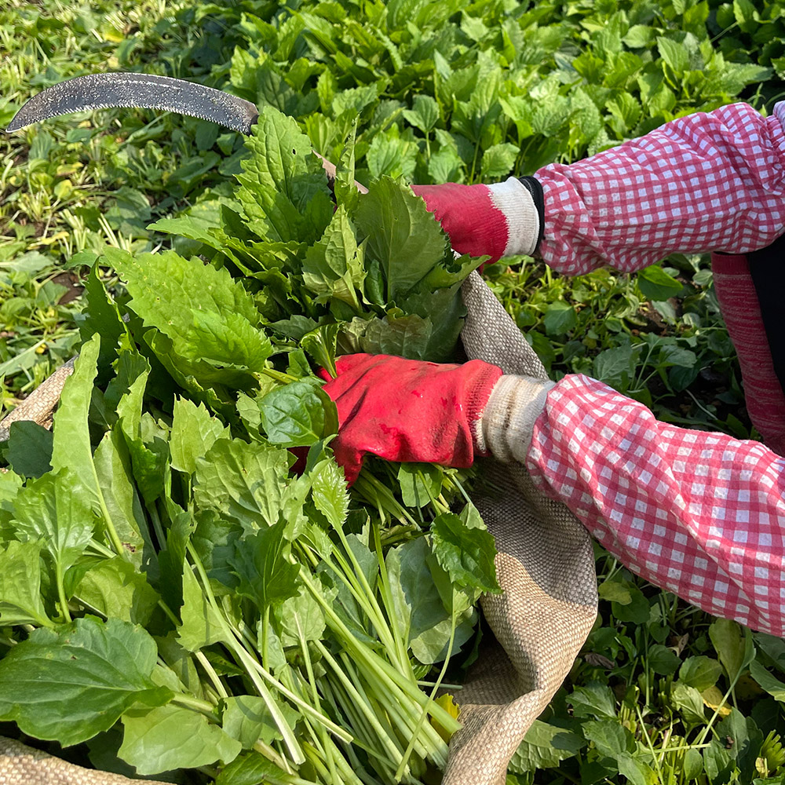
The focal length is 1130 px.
Question: Is the gloved hand gripping greens at (431, 410) less than 1.4 m away from where the picture was taken?
Answer: Yes

Question: is pixel (782, 582) closer than 1 m to the camera
Answer: Yes

Question: is the serrated leaf at (399, 235) closer than 2 m to the camera
Answer: Yes

Question: Find the real distance, not the image one, between the gloved hand gripping greens at (431, 410) and the broad green leaf at (77, 427). Report lengths in m. Just the number.
Answer: 0.288

Question: Is the curved sickle blade at (140, 99) at less than 0.67 m from the camera?
Answer: No

